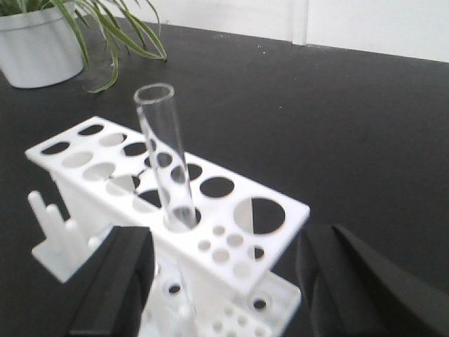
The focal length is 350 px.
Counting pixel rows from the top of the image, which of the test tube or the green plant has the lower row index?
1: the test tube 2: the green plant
2

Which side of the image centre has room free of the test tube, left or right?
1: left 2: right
2

